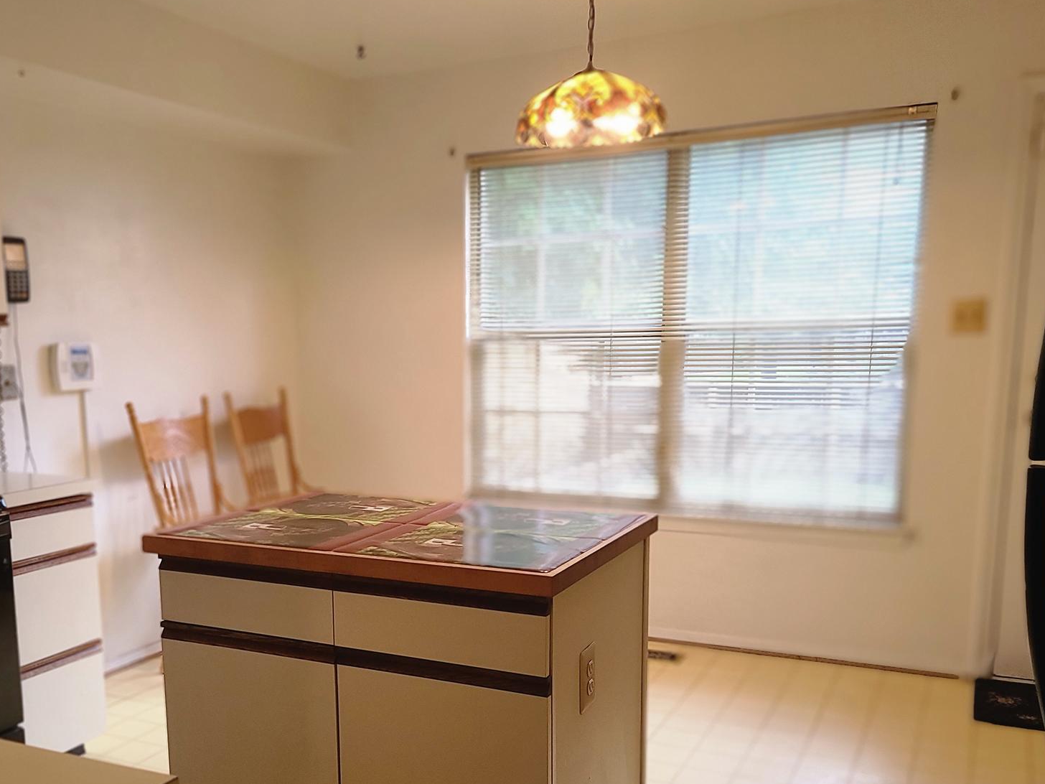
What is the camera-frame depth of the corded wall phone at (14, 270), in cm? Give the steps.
Edges: (13, 236), (19, 303)
Actual size parallel to the image plane ≈ 23.1 cm
Apparent size = sqrt((19 - 13)^2 + (303 - 236)^2) = 67 px
Focal length ≈ 1060 px
Distance = focal length * actual size / apparent size = 1060 * 23.1 / 67 = 365.5 cm
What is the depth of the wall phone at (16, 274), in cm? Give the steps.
Edges: (13, 236), (19, 303)
Actual size parallel to the image plane ≈ 23.2 cm
Apparent size = sqrt((19 - 13)^2 + (303 - 236)^2) = 67 px
Distance = focal length * actual size / apparent size = 1060 * 23.2 / 67 = 367.0 cm
